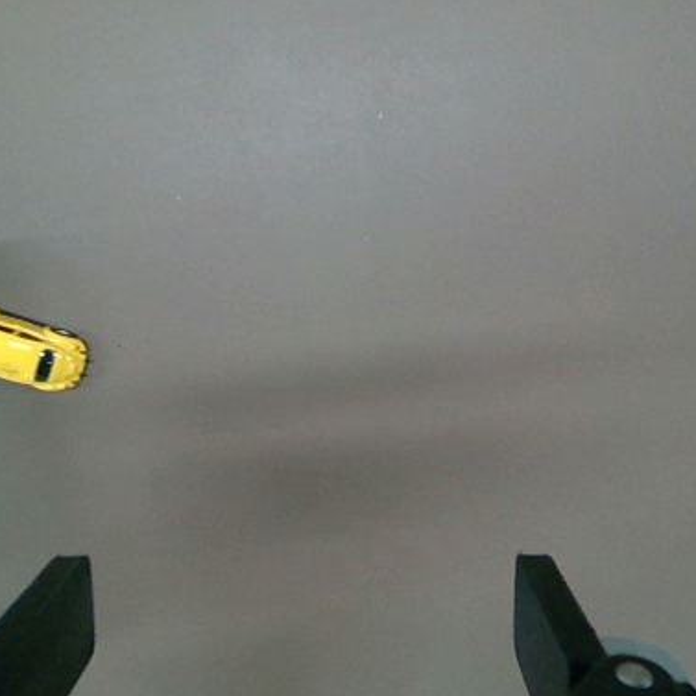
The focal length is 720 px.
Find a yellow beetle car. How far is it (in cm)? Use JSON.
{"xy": [15, 348], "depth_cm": 51.9}
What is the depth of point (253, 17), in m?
0.53
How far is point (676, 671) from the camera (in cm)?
60.0
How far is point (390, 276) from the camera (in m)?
0.55
